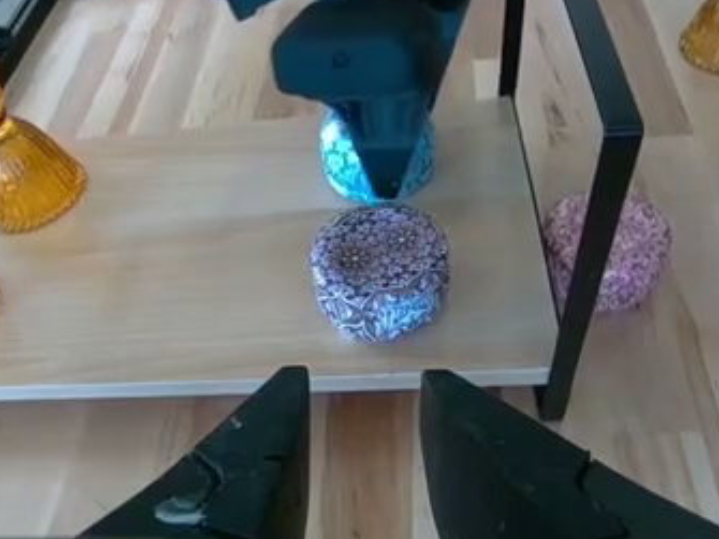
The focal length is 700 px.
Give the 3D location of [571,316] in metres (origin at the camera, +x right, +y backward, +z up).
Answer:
(0.081, -0.276, -0.019)

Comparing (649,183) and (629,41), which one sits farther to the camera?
(629,41)

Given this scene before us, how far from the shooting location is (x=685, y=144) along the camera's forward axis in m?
0.464

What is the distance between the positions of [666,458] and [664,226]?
11.9 centimetres

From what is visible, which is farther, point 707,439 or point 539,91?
point 539,91

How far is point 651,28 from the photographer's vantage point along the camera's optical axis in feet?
1.819

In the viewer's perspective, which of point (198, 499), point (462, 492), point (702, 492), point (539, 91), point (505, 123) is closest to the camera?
point (198, 499)

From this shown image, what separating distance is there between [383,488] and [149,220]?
201 millimetres

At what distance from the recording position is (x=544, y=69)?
53.1cm

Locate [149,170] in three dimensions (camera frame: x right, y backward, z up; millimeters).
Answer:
(-133, -429, 62)

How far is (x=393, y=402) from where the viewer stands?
1.184 feet

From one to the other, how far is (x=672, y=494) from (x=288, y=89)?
0.796ft

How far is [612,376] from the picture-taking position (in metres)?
0.359

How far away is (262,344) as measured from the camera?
13.12 inches

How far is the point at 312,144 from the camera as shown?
428 mm

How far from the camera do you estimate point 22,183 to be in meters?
0.396

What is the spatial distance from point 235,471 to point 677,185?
430mm

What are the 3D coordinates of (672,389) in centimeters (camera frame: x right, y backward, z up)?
(15.2, -35.1, -5.9)

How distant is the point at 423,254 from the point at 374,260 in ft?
0.072

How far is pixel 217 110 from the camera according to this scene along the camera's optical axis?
0.541 metres

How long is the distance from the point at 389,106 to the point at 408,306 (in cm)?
8.6

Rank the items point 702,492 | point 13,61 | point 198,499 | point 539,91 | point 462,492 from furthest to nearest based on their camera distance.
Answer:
point 13,61
point 539,91
point 702,492
point 462,492
point 198,499

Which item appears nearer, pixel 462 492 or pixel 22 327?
pixel 462 492
